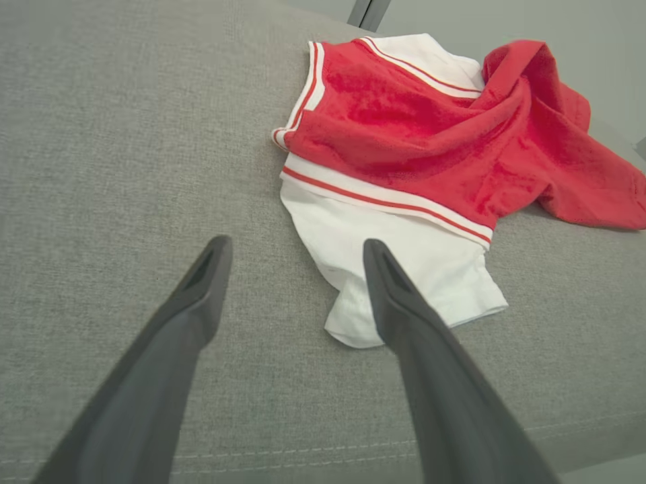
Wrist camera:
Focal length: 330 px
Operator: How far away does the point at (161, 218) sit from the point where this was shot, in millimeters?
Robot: The depth is 168 millimeters.
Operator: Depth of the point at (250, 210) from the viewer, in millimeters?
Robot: Roughly 191 millimeters.
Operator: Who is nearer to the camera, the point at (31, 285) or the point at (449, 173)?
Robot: Pretty sure it's the point at (31, 285).
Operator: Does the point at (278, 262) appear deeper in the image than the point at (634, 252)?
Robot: no
